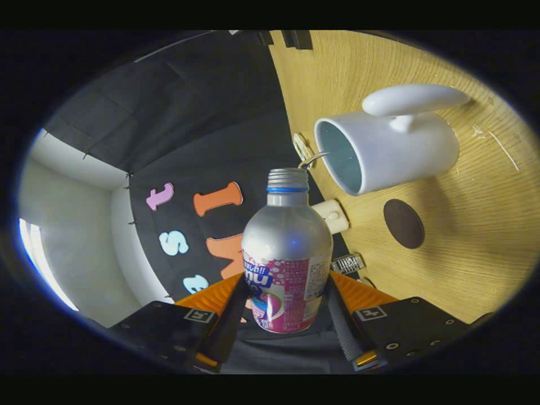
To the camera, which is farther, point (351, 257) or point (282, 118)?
point (282, 118)

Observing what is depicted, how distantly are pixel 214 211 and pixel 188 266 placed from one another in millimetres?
355

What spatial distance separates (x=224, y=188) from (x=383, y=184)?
72.8 centimetres

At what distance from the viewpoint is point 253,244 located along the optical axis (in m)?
0.104

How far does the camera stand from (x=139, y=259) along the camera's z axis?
1065 mm

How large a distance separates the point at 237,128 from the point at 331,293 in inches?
32.70

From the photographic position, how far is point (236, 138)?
770 millimetres

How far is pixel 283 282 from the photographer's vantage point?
0.099 m

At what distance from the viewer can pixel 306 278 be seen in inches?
3.90

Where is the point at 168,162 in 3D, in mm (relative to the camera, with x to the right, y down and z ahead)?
(-515, -237, 813)

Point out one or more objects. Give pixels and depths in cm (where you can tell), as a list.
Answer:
- white cup [393,146]: 8.4 cm
- dark round coaster [404,223]: 19.6 cm
- drink bottle [286,247]: 9.6 cm
- light wood-grain bench [477,225]
- black cloth wall [207,112]

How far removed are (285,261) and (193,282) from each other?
3.005 ft

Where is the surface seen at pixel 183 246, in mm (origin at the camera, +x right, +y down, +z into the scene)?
(-422, 237, 803)

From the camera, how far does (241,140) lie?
76.7 centimetres

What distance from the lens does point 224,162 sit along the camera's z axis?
30.61 inches

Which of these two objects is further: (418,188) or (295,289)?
(418,188)

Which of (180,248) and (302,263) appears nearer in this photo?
(302,263)

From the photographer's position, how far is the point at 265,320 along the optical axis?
11.0 cm
